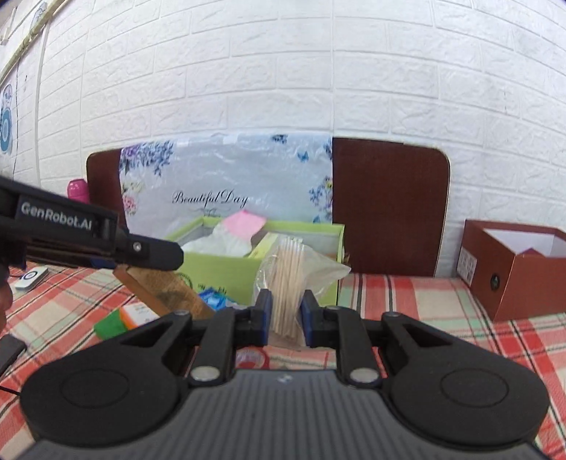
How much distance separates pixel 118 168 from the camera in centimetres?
55.6

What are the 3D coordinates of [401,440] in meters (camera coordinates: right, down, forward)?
(0.021, 0.038, 0.035)

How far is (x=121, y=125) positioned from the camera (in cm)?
54.5

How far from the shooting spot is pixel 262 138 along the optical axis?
0.465m

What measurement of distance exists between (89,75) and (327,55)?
0.647 metres

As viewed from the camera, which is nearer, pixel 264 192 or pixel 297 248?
pixel 297 248

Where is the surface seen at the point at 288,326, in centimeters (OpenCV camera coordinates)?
(0.2, 4.6, 12.3)

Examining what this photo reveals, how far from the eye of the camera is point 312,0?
1.239 ft

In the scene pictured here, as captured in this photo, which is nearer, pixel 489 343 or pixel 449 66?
pixel 489 343

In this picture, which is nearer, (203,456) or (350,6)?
(203,456)

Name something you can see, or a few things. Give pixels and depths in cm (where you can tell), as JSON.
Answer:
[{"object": "open brown box", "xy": [517, 271]}, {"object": "red tape roll", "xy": [252, 357], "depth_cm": 27.2}, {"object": "green box", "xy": [225, 273], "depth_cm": 36.2}]

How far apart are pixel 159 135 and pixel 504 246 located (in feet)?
2.214

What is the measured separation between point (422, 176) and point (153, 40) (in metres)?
0.648

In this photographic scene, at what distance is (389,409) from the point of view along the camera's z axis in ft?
0.145

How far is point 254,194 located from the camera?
495mm

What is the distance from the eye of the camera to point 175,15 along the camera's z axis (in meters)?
0.434

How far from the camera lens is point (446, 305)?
35.3 cm

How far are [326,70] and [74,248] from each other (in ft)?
1.548
